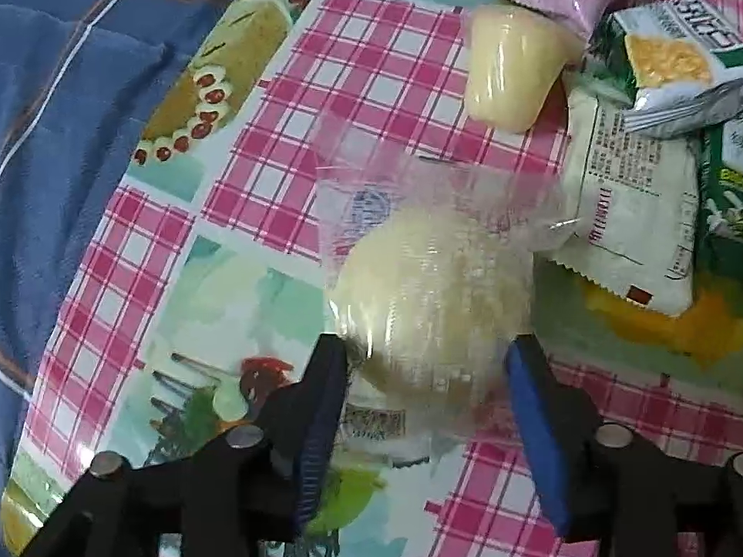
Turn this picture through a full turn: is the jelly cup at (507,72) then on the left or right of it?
right
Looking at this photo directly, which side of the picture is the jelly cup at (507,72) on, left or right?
right
